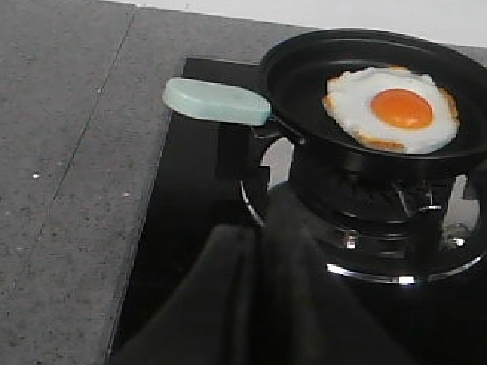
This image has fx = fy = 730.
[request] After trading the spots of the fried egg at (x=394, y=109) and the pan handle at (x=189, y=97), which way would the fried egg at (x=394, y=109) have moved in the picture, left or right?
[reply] left
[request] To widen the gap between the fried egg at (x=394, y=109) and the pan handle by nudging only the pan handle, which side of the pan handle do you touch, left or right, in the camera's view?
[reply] right
